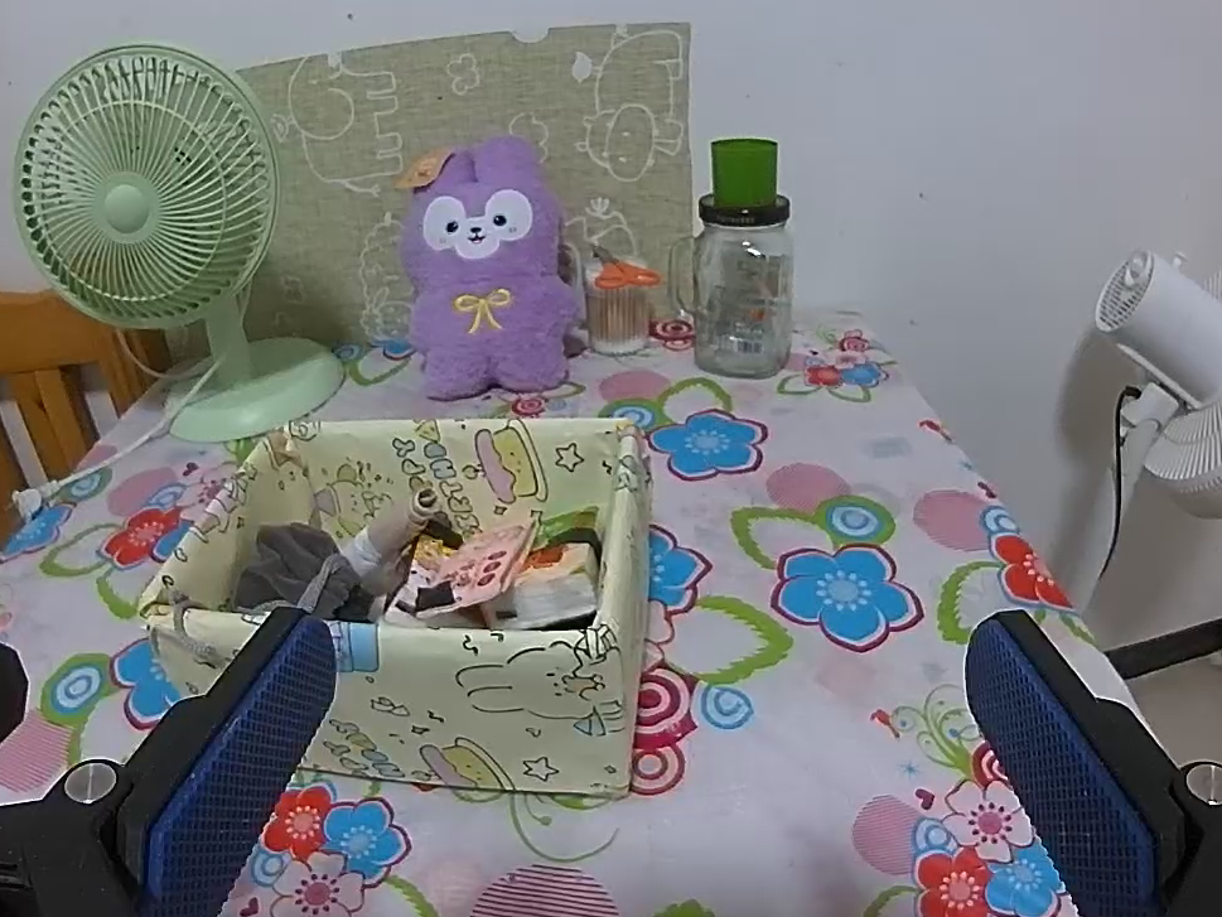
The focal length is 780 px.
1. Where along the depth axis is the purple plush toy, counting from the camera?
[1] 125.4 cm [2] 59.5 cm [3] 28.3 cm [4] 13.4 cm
2
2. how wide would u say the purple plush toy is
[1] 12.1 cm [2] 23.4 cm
1
